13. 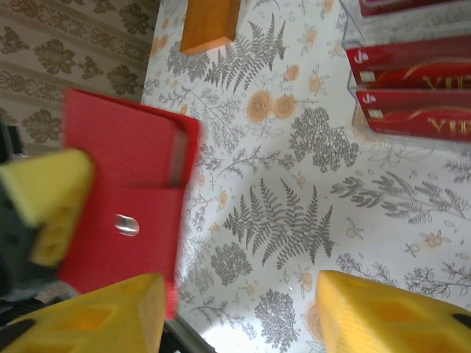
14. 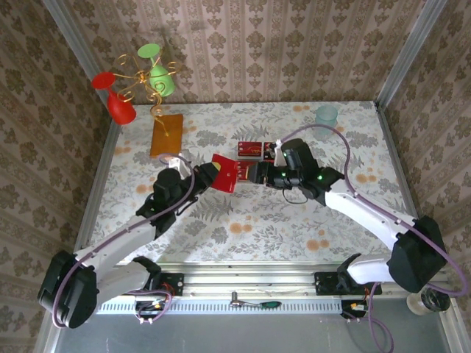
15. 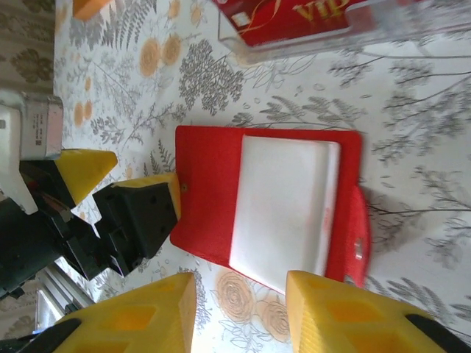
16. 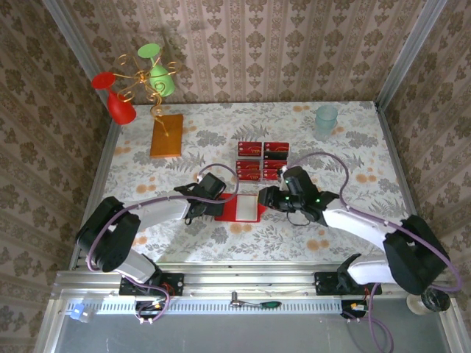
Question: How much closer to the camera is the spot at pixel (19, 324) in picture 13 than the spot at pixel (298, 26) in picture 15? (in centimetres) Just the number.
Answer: 10.2

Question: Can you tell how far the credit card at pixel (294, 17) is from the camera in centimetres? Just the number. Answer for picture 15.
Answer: 16.1

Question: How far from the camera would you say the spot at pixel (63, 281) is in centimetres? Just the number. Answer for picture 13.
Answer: 17.4

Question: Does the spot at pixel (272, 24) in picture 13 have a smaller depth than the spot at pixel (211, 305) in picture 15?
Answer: nope

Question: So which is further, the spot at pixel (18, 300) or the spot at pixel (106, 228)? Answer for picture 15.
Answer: spot at pixel (18, 300)

